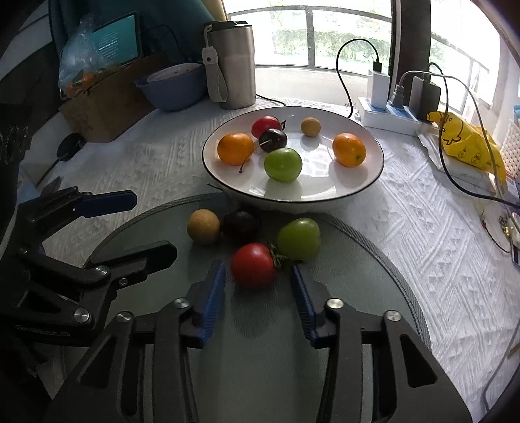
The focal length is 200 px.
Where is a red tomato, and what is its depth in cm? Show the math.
Location: (253, 269)
Edges: (246, 244), (257, 288)
Apparent size = sqrt((257 - 246)^2 + (288 - 244)^2) = 45 px
True size ≈ 2.6 cm
Depth = focal length * true size / apparent size = 200 * 2.6 / 45 = 11.6 cm
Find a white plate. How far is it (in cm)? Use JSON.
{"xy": [324, 181], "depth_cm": 17.3}
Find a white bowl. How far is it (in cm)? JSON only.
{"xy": [177, 69], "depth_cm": 34.5}
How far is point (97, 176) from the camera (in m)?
0.24
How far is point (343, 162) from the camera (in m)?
0.18
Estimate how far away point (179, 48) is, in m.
0.37
